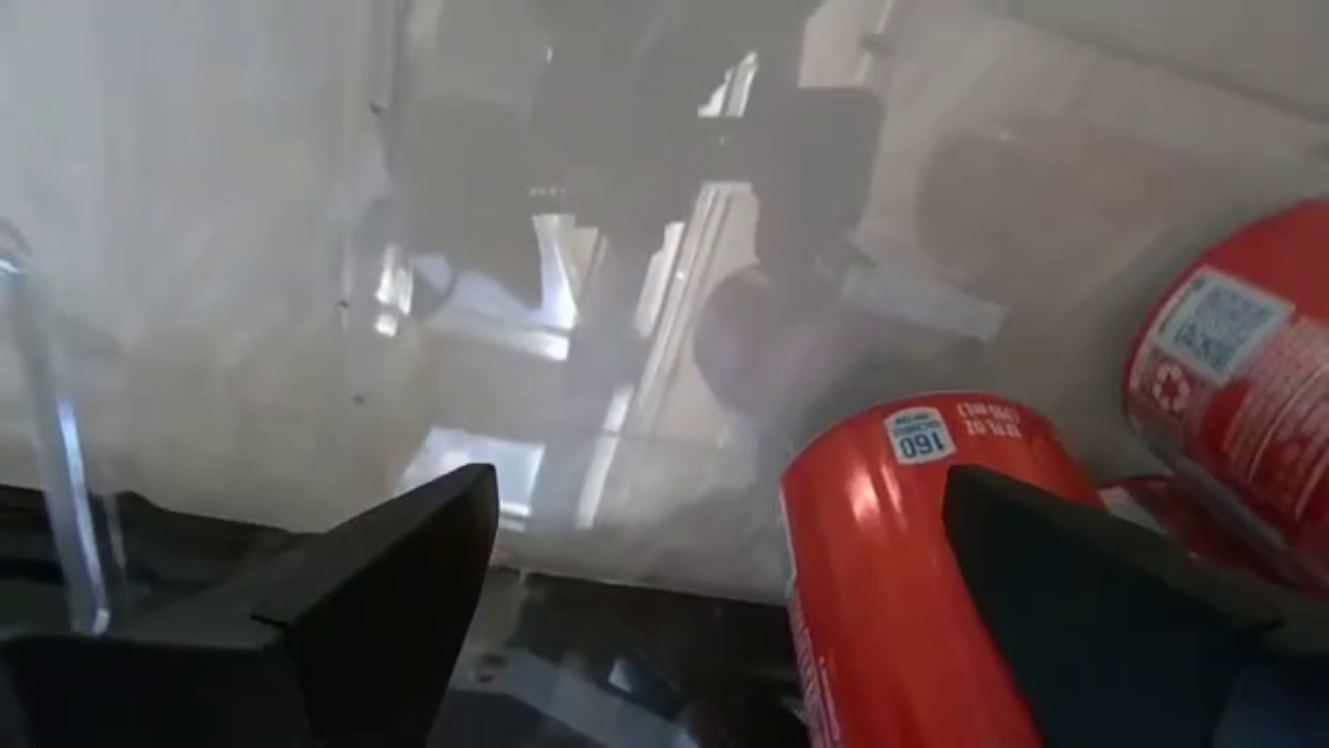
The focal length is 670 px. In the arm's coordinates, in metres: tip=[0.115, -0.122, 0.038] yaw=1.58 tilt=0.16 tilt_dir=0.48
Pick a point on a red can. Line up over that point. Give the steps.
Red can: pixel (902, 665)
Spot straight below the gripper: (697, 354)
Gap right in the picture ≈ 0.025 m
Gap up in the picture ≈ -0.019 m
Picture right, in the arm's axes = (cos(yaw), sin(yaw)) = (cos(1.58), sin(1.58)) = (-0.009, 1.000)
Picture up, in the arm's axes = (-sin(yaw), cos(yaw)) = (-1.000, -0.009)
Move = gap right × picture right + gap up × picture up = 0.025 × (-0.009, 1.000) + (-0.019) × (-1.000, -0.009) = (0.019, 0.025) m
New position = tip + move = (0.115, -0.122) + (0.019, 0.025) = (0.134, -0.097) m
Distance to move = √(0.019² + 0.025²) = 0.031 m
Lined up to begin with (within 0.02 m)? 0.031 ≥ 0.02, so no
